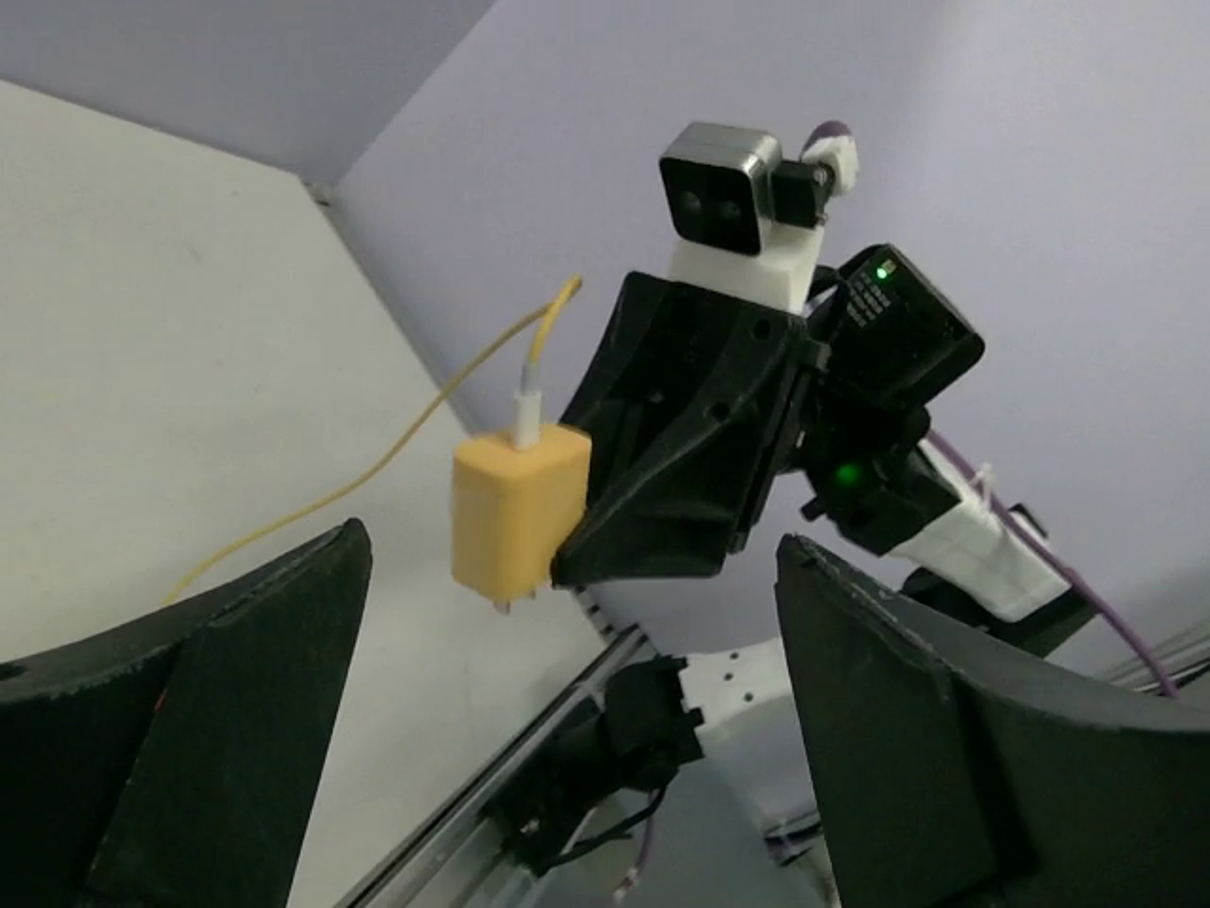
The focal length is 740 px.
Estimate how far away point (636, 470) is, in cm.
24.3
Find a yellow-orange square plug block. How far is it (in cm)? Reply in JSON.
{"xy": [518, 500], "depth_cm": 20.2}
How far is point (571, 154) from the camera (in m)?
0.882
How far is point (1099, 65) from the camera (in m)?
0.687
